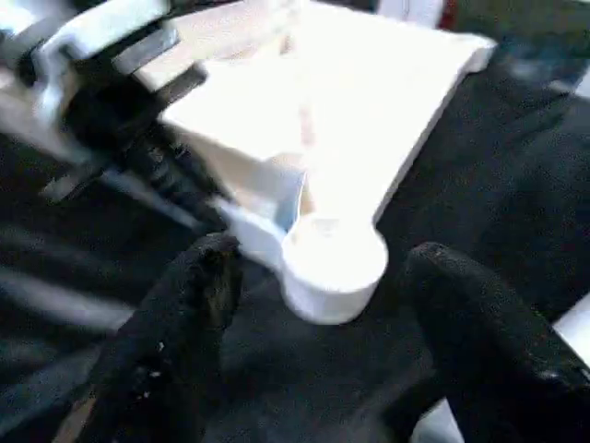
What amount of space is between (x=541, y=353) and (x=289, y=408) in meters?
0.138

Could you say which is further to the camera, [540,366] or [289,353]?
[289,353]

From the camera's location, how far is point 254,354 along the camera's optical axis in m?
0.192

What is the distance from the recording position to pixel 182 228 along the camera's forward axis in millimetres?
252

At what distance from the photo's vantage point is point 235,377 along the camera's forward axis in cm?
18.1

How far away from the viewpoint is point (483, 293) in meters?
0.073

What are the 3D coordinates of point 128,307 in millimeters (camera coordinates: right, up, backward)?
(-93, -45, -200)

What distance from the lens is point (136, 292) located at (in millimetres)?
208

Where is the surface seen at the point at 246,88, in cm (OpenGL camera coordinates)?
(-5.7, 15.5, -40.8)

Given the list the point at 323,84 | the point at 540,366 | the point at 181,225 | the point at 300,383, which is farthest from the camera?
the point at 323,84

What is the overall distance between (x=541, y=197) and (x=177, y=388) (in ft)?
1.218

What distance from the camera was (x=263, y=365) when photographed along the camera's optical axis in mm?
188

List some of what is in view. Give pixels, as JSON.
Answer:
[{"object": "socket", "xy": [333, 262]}]

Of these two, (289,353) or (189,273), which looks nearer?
(189,273)

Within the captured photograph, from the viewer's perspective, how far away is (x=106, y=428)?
5.1 centimetres

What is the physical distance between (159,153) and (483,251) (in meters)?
0.242

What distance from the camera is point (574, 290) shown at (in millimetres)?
256

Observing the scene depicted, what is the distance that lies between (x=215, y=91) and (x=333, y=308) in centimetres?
28.7
